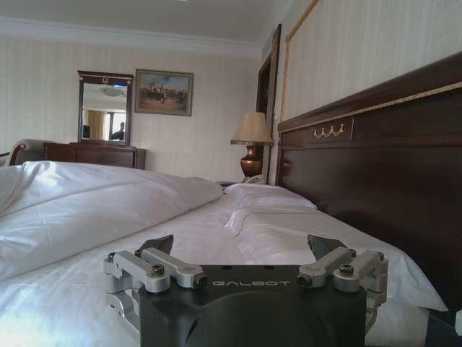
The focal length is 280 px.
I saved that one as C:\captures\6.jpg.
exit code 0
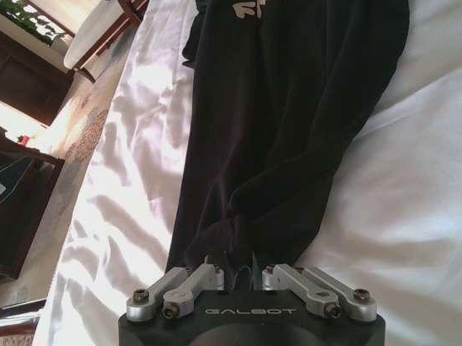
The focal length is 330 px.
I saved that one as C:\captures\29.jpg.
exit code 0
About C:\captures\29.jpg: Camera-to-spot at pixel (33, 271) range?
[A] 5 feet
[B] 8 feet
B
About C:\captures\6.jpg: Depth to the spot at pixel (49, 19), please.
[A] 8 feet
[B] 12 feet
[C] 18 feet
B
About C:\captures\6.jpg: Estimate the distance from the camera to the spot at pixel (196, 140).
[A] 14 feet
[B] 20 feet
A
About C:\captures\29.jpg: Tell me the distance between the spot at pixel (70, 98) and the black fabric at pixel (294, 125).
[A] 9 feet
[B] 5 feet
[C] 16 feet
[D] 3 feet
C
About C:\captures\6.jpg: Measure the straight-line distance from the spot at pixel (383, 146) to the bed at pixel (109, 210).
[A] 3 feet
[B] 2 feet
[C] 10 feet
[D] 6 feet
A
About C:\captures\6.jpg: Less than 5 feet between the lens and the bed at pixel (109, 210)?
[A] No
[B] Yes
B
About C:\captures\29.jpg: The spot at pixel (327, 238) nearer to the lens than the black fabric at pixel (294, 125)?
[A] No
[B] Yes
B
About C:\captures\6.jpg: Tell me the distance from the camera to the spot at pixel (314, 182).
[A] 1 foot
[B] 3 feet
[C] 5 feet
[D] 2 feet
C
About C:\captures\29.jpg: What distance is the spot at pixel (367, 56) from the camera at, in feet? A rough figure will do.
1 foot
